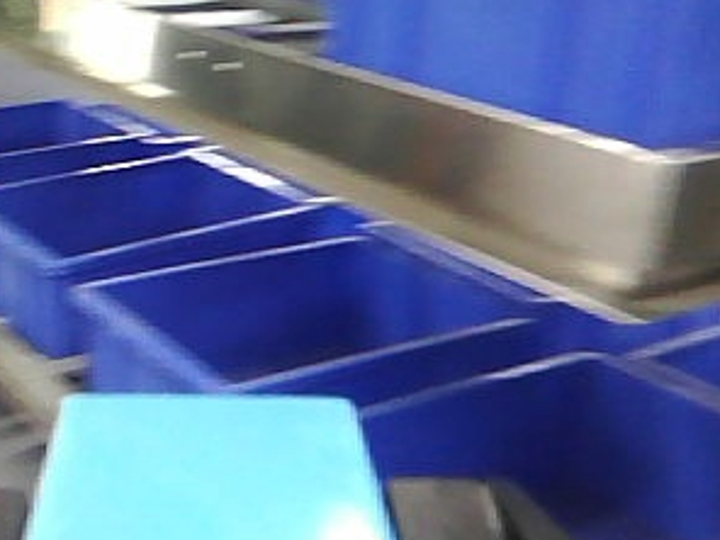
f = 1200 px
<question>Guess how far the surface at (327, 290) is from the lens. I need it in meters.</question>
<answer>1.823 m</answer>
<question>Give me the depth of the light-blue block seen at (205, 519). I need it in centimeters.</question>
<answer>10.1 cm</answer>
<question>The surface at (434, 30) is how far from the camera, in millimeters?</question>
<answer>903 mm</answer>
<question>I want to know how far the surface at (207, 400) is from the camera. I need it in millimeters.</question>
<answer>123 mm</answer>
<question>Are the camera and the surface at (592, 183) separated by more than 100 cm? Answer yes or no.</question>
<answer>no</answer>
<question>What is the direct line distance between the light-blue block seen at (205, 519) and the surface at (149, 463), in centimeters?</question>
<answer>1.0 cm</answer>
